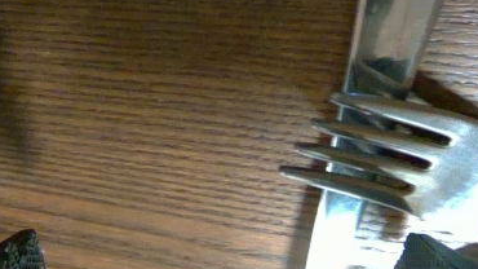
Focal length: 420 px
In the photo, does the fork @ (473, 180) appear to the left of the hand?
No
